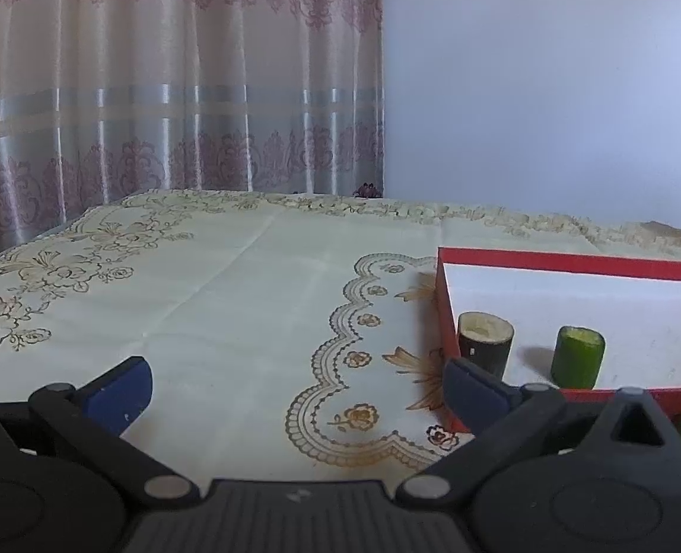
sensor-to-point (477, 233) distance ... 52 cm.
point (541, 319)–point (427, 80) distance ... 105 cm.
Euclidean point (487, 358)–point (356, 70) ... 119 cm.
point (541, 319) distance from lens ... 32 cm.
point (427, 80) distance from viewpoint ... 118 cm.
line length point (207, 318) to point (477, 233) ... 35 cm.
depth at point (356, 70) ... 123 cm.
